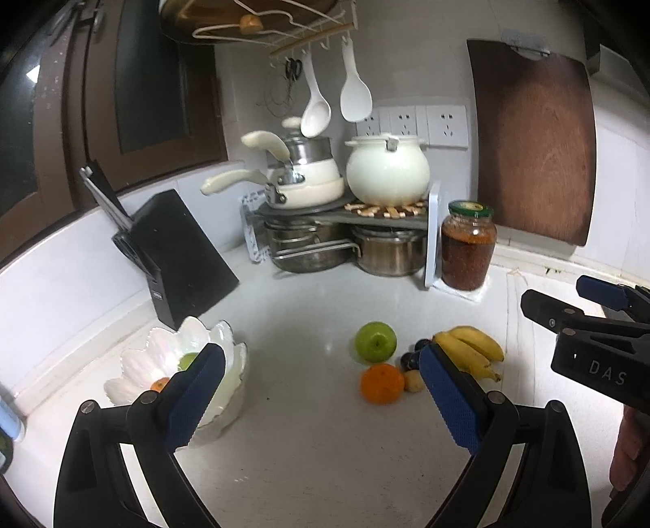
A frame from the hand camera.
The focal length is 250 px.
1. What depth would a depth sensor at the camera report for the point at (262, 93)?
(A) 0.723 m (B) 0.493 m
(B) 0.493 m
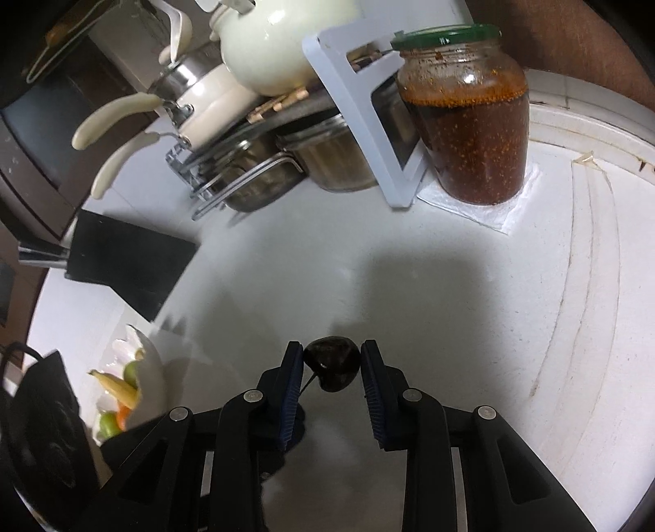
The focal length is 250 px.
2. What depth would a depth sensor at the camera report for the point at (197, 469)?
(A) 0.085 m (B) 0.053 m
(B) 0.053 m
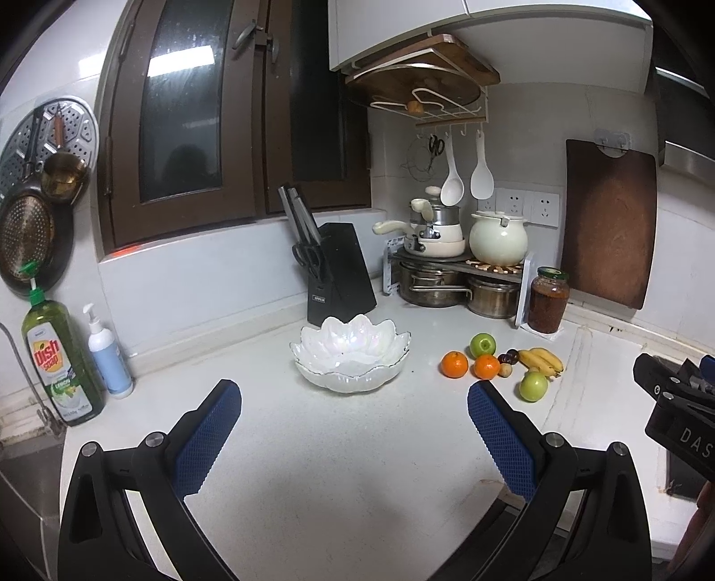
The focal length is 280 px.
3. What depth would a depth sensor at the camera report for the point at (573, 424)?
(A) 0.279 m (B) 0.143 m
(A) 0.279 m
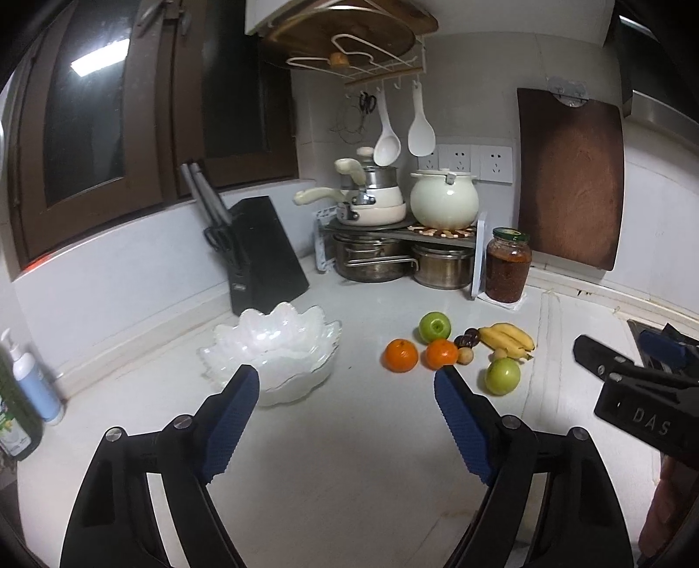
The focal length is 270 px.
4. What depth would a depth sensor at the camera report for the point at (332, 181)?
(A) 1.249 m (B) 0.405 m (C) 0.231 m (D) 0.711 m
(D) 0.711 m
